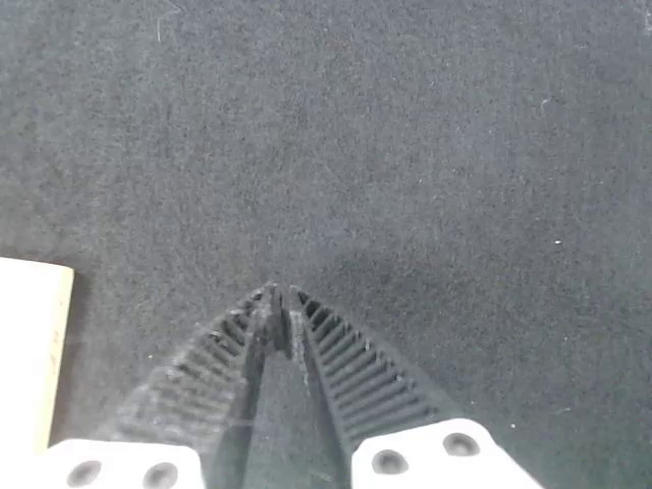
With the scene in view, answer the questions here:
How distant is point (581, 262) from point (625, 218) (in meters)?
0.022

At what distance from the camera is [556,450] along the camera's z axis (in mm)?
151

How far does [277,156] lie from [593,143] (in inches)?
4.19

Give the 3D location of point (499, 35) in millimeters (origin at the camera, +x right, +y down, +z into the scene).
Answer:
(60, -67, 156)

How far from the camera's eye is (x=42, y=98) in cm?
14.4

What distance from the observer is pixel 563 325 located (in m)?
0.154

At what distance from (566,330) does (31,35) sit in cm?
19.6

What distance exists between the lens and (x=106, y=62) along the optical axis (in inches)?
5.76

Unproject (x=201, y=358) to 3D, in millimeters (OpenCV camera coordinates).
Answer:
(-24, 25, 96)

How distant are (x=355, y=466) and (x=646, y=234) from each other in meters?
0.139

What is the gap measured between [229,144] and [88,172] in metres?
0.044

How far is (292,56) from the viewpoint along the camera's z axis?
0.151 meters

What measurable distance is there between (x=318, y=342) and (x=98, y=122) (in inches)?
3.92

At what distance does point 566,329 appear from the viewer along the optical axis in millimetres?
154

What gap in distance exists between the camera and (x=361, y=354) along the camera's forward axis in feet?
0.325

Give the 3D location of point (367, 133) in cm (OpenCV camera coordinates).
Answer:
(1.6, -3.3, 15.1)

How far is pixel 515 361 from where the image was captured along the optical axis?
0.152 m

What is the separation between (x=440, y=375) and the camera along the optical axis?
5.89 inches
